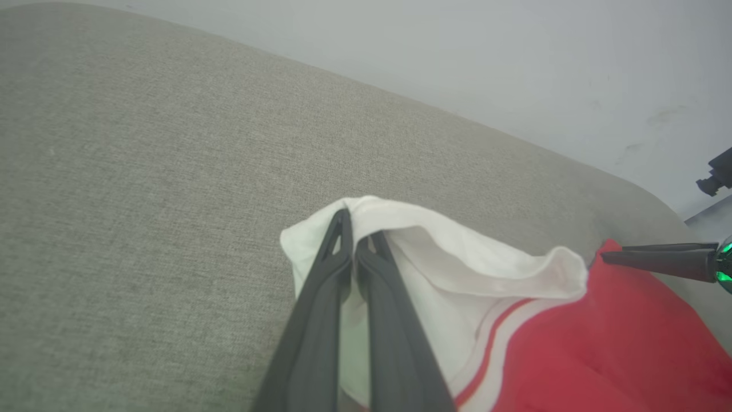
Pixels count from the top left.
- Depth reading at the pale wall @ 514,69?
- 54.6 cm
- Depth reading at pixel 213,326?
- 13.6 cm
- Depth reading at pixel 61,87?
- 20.2 cm
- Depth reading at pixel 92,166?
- 16.8 cm
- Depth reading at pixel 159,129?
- 20.4 cm
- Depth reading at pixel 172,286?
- 14.1 cm
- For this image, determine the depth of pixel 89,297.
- 12.6 cm
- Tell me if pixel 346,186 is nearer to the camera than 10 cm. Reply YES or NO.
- NO
